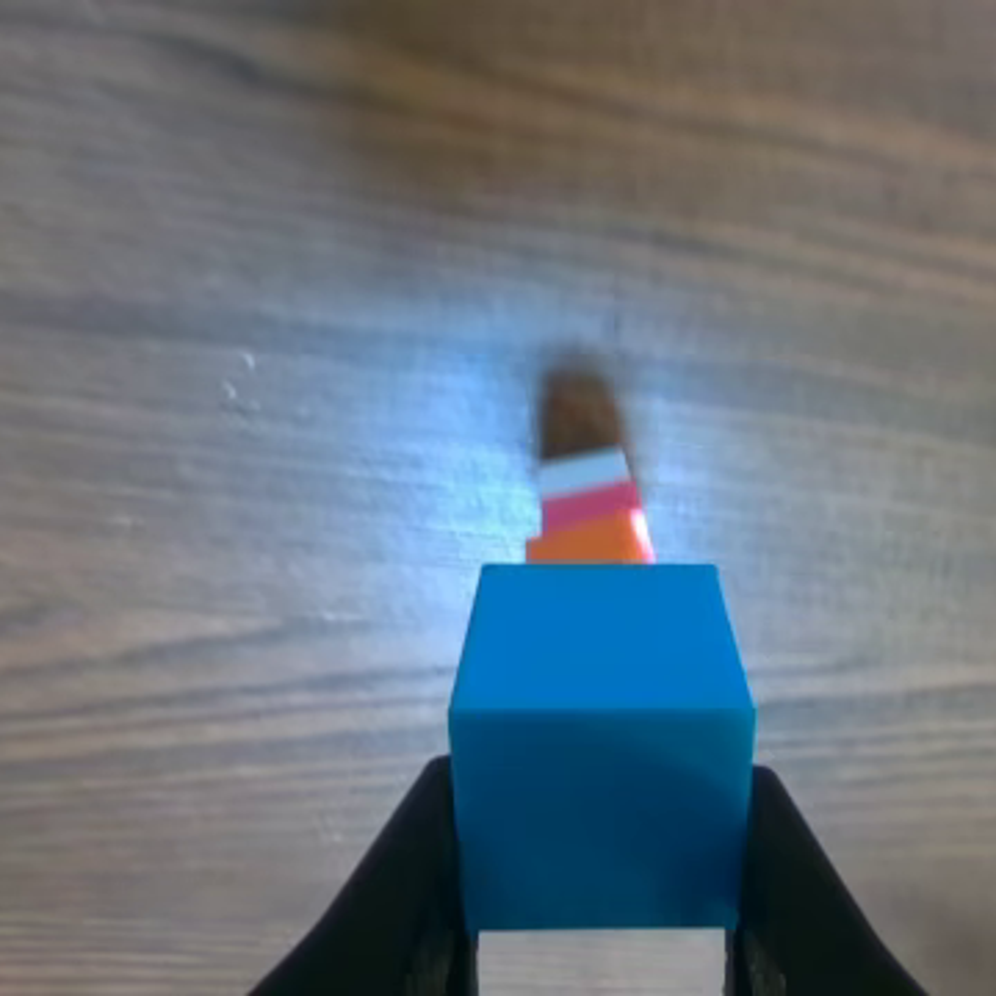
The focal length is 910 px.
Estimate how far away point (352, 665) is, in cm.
28.1
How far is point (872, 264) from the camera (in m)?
0.255
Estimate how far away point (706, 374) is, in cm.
26.1
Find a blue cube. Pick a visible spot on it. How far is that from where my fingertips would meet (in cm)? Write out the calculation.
Where the fingertips would meet: pixel (612, 786), depth ≈ 9.9 cm
Blue cube: pixel (604, 709), depth ≈ 7.3 cm
Forward = object depth - fingertip depth = 7.3 - 9.9 = -2.6 cm
Right of the fingertips ≈ -0.1 cm
Down from the fingertips ≈ -1.4 cm
Straight-line distance = √(forward² + right² + down²) = √((-2.6)² + (-0.1)² + (-1.4)²) = 3.0 cm
